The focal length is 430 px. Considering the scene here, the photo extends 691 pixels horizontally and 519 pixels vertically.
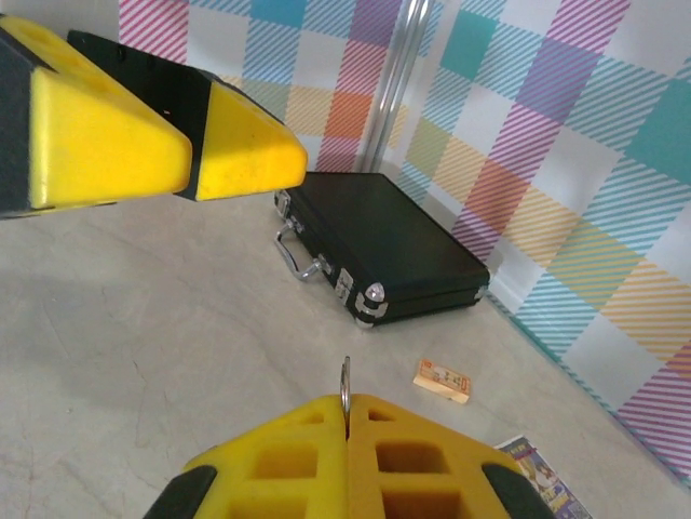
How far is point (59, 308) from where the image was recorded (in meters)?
0.418

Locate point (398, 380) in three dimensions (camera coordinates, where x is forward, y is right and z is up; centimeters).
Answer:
(46.0, 6.3, -12.9)

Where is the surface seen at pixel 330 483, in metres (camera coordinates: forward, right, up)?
(0.060, -0.001, -0.032)

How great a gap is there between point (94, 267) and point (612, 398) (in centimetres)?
64.4

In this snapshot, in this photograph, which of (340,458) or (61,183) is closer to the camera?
(340,458)

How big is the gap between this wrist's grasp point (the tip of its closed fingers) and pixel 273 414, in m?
0.319

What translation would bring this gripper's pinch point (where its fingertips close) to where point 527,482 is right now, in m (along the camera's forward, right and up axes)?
(-0.034, 0.025, 0.004)

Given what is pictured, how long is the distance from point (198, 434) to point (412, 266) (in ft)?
0.998

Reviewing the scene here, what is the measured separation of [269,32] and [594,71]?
1.514 feet

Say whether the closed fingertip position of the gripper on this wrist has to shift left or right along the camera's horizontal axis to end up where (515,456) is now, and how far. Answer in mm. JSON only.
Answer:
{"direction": "right", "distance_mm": 162}

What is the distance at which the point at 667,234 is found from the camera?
0.468 m

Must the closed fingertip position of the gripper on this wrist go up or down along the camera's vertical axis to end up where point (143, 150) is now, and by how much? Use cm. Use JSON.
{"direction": "up", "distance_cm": 6.4}

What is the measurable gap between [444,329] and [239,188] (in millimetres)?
412

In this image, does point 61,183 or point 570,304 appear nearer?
point 61,183

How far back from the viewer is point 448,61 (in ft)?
2.330

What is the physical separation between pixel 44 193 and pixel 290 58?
26.46 inches

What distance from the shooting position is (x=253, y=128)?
19.5 cm

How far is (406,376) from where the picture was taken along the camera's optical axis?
46.7 cm

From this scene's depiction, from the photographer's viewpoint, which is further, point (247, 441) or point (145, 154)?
point (145, 154)

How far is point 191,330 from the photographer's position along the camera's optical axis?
440 millimetres

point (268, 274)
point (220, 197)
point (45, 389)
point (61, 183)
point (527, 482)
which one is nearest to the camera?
point (527, 482)

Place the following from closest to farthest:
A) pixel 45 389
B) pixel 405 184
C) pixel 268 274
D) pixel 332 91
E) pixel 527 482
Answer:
pixel 527 482
pixel 45 389
pixel 268 274
pixel 332 91
pixel 405 184

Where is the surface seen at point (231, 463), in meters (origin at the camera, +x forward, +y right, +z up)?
(0.066, -0.017, -0.031)

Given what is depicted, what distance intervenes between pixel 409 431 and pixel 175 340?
0.398 meters

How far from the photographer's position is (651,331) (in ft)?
1.602

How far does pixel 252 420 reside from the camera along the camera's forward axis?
1.233ft

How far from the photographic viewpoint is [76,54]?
121mm
